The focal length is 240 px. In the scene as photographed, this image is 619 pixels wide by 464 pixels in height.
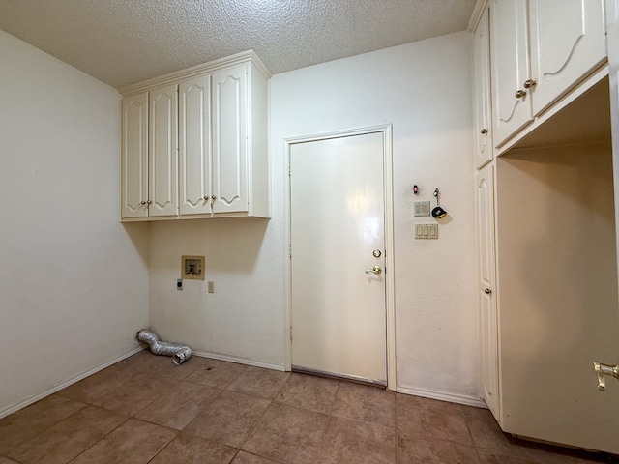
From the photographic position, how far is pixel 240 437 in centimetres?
136

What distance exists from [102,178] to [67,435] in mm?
1874

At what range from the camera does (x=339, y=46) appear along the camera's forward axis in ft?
5.78

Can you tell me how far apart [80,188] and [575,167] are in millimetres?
3323

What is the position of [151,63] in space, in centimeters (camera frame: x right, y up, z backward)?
(-128, 136, -191)

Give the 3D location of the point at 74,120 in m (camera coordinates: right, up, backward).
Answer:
(-1.91, 0.91, -1.92)

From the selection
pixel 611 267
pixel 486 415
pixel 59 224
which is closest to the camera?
pixel 611 267

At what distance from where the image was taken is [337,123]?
1887mm

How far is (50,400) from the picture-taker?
168cm

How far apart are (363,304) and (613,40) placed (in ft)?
5.43

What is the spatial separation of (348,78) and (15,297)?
9.38 feet

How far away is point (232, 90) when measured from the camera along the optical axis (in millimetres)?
1850

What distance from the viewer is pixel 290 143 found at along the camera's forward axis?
2.01 metres

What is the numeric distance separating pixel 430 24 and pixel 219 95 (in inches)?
62.6

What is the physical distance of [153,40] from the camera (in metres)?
1.67

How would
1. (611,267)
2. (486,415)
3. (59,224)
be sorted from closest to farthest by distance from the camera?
(611,267)
(486,415)
(59,224)

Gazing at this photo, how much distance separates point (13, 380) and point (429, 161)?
3.22 m

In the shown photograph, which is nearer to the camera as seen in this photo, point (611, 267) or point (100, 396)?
point (611, 267)

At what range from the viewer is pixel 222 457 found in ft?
4.06

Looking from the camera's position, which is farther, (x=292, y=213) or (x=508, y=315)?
(x=292, y=213)

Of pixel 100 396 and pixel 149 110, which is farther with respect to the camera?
pixel 149 110

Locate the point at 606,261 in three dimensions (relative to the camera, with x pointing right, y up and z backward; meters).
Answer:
(1.44, -0.14, -1.14)

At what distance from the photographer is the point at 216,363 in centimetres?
215
